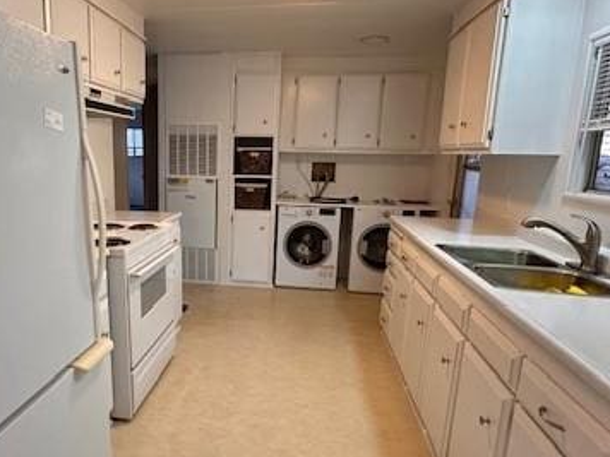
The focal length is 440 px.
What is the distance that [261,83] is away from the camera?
14.2ft

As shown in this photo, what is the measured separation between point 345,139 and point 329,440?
10.8 ft

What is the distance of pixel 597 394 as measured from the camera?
109cm

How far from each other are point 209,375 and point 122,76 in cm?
210

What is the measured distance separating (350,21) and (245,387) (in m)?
2.83

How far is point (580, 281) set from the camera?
208cm

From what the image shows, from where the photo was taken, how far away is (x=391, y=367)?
10.1 ft

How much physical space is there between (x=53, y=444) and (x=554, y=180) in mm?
2739

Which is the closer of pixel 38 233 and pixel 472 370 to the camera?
pixel 38 233

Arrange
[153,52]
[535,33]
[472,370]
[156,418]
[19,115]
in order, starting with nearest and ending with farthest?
1. [19,115]
2. [472,370]
3. [156,418]
4. [535,33]
5. [153,52]

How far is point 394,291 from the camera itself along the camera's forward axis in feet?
10.6

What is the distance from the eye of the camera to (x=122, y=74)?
2882 mm

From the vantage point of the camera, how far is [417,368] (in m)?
2.48

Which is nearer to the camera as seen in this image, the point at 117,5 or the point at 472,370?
the point at 472,370

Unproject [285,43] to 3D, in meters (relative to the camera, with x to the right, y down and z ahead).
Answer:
(-0.23, -1.72, 4.19)

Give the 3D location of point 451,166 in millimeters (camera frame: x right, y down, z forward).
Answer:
(1346, -586, 4622)

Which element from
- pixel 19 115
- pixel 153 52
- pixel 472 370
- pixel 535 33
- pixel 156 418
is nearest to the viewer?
pixel 19 115

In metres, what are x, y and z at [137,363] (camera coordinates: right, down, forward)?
(-0.91, 0.73, 2.23)

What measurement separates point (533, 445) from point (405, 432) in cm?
120

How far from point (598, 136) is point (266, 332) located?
236cm

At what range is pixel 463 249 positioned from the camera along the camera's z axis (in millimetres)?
2477

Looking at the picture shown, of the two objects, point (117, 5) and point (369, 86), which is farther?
point (369, 86)

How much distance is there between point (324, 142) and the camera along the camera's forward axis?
4.82 metres
